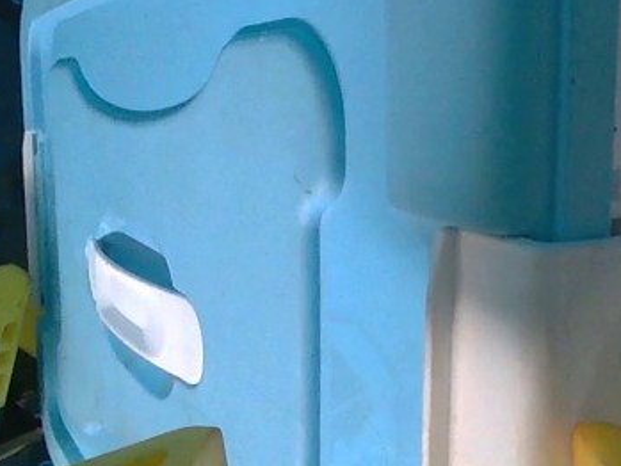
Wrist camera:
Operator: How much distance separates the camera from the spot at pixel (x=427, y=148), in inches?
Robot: 4
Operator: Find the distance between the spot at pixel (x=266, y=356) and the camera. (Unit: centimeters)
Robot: 16
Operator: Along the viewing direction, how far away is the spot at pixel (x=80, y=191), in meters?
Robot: 0.28
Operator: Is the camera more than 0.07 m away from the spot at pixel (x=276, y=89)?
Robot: Yep
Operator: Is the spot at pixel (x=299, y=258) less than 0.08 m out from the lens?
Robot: Nope
